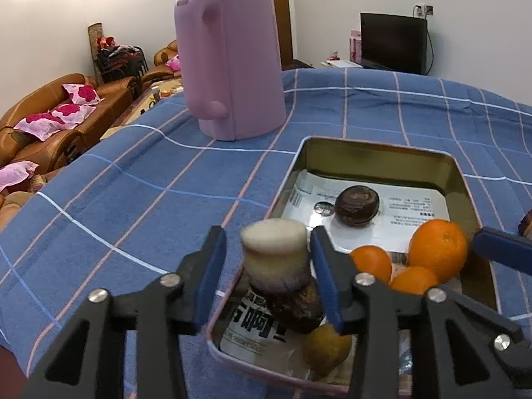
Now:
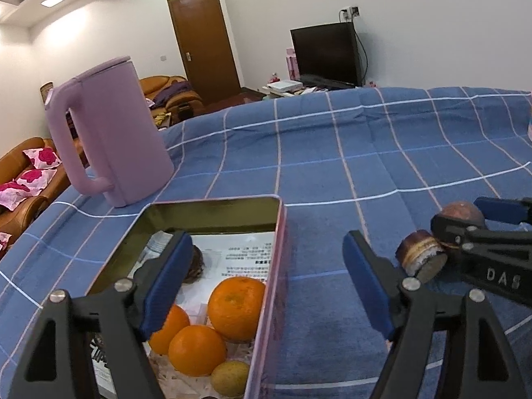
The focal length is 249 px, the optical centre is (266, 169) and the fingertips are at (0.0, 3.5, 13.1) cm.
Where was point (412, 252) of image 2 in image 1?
out of view
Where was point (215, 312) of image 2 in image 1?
[426, 249]
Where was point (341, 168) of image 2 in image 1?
[457, 148]
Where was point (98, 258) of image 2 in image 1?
[211, 192]
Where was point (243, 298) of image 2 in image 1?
[455, 237]
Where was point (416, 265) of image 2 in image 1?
out of view
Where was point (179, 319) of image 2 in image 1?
[389, 262]
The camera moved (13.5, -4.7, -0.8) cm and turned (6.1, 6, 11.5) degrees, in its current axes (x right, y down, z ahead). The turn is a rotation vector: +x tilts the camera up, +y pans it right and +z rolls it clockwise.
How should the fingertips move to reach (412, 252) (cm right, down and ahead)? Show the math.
Same point in image 1: out of view, so can't triangulate
Estimated depth ≈ 15.0 cm
Right of the camera ≈ 10.5 cm
Down from the camera ≈ 6.0 cm
From the fingertips = (right, down, depth) − fingertips = (10.5, 6.0, 15.0) − (0.0, 3.5, 13.1) = (10.5, 2.5, 1.9) cm
Between the fingers? no
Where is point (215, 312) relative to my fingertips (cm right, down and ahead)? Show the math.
Same point in image 1: (426, 249)
Lens distortion: too large to triangulate
Estimated depth ≈ 13.9 cm
Right of the camera ≈ -3.3 cm
Down from the camera ≈ 9.2 cm
From the fingertips = (right, down, depth) − fingertips = (-3.3, 9.2, 13.9) − (0.0, 3.5, 13.1) = (-3.3, 5.7, 0.8) cm
Between the fingers? no
